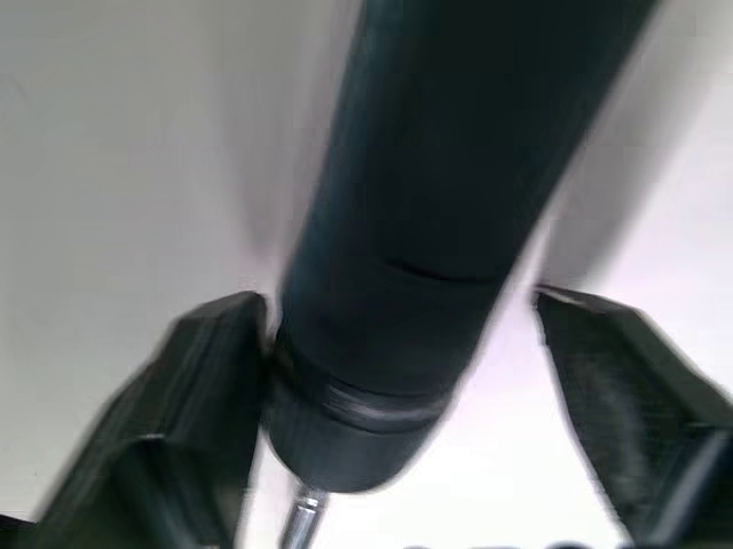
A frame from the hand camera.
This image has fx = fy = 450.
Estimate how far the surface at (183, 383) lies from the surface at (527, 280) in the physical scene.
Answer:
Close to 75 mm.
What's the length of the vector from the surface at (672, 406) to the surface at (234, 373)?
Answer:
About 63 mm.
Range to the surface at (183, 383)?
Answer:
Estimated at 63 mm.
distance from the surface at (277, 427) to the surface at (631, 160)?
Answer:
Just about 89 mm.
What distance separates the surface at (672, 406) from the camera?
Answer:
Around 61 mm.
